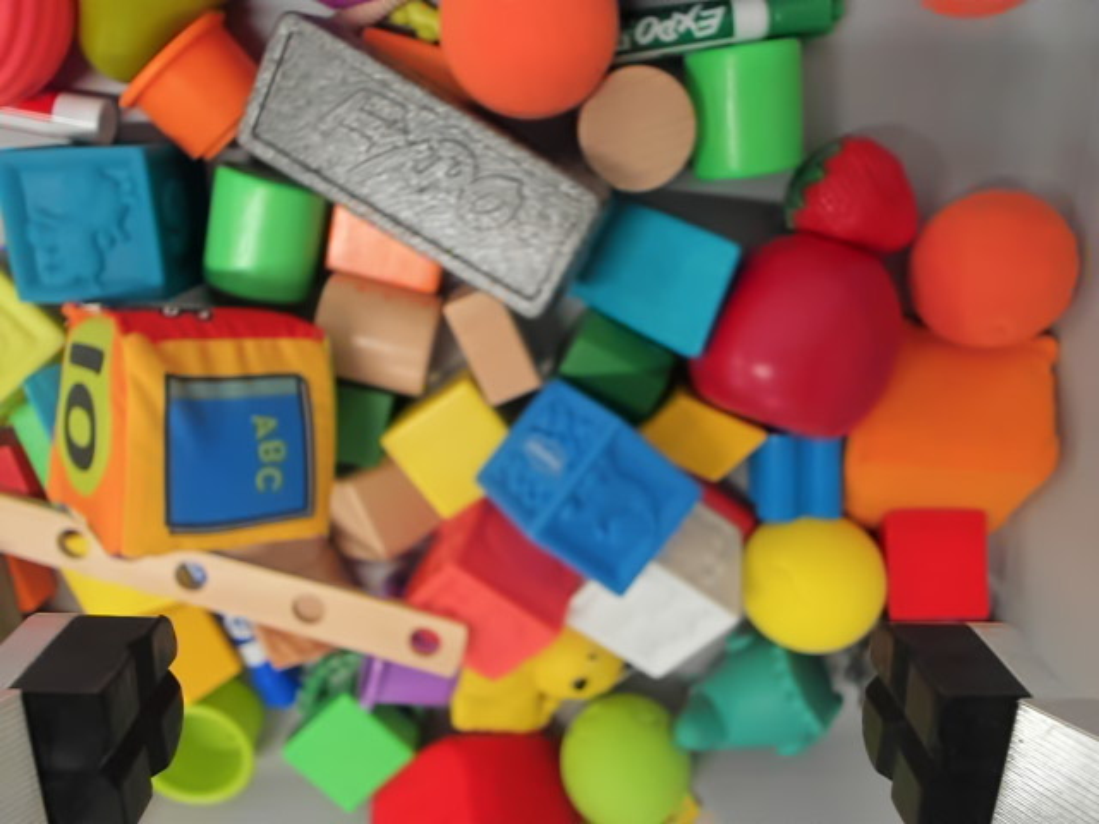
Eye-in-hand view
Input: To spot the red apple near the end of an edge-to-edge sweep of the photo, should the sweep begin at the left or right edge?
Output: left
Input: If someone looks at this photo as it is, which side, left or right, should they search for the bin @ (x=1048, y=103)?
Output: right
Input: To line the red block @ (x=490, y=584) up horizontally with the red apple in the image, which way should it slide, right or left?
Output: right
